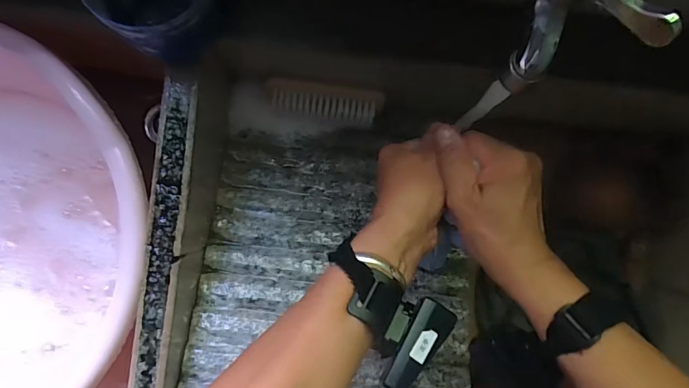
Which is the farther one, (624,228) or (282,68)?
(624,228)

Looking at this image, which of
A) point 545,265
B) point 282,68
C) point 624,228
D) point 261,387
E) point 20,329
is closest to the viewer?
point 261,387

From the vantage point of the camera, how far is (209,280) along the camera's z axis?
1.518 feet

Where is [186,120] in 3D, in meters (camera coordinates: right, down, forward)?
(-0.145, -0.068, 0.393)

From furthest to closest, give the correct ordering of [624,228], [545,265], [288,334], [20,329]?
[624,228] > [20,329] > [545,265] > [288,334]

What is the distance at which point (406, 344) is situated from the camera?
0.985 feet

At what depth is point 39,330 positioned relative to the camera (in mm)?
509

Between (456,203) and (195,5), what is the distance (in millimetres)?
245

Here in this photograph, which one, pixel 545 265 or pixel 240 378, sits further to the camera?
pixel 545 265

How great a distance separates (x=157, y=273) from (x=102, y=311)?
0.197 metres

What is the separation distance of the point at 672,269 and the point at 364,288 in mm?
481

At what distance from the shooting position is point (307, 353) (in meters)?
0.257

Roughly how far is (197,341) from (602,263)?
19.95 inches

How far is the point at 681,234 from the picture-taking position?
0.537 m

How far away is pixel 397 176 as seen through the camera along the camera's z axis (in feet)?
1.099

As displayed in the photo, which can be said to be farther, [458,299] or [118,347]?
[458,299]

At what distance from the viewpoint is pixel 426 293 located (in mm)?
484

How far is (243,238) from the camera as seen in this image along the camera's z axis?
48.4 cm

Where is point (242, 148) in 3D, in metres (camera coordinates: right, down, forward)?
(-0.123, -0.055, 0.516)

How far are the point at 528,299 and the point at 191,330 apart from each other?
0.329m

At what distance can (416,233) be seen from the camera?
0.316 m

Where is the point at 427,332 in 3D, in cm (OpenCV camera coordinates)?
(5.9, 9.8, 30.5)

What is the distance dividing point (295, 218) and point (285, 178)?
0.165ft
